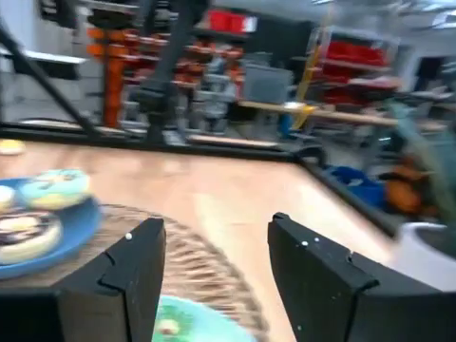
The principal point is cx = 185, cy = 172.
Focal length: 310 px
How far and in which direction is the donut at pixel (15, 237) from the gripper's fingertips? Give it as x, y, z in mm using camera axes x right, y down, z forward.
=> (-181, 44, 193)
